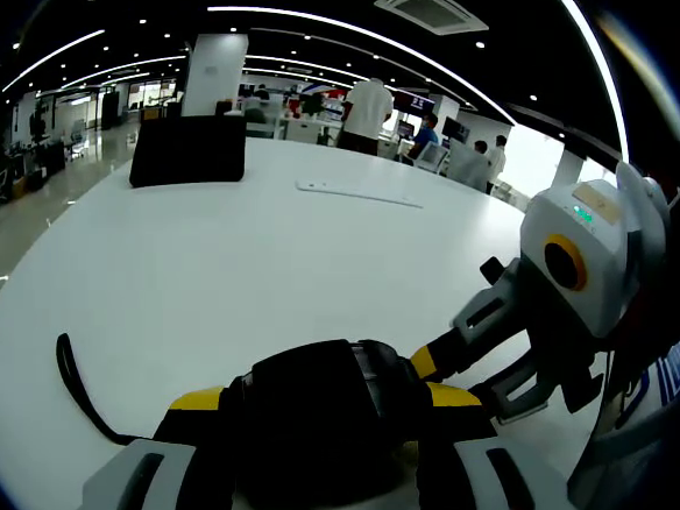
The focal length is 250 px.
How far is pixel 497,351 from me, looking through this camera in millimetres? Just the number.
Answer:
208
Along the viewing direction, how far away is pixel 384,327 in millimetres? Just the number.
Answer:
206
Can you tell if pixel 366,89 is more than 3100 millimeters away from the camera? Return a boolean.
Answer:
false
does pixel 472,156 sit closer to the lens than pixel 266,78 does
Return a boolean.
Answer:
true
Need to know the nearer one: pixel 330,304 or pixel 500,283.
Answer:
pixel 500,283
